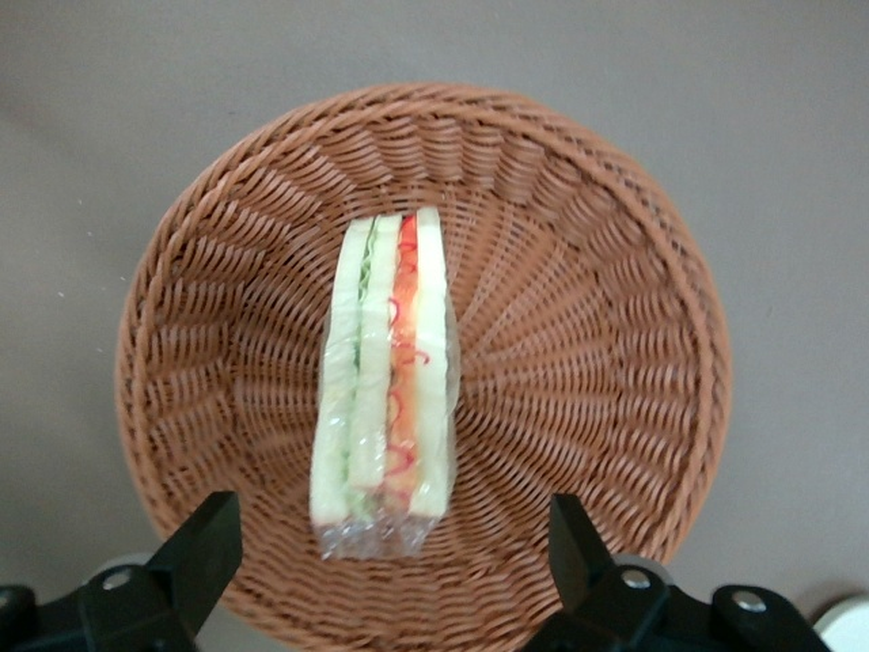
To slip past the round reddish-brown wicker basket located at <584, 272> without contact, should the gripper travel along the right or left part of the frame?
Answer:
Left.
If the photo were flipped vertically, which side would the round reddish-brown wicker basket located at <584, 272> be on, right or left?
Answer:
Right.
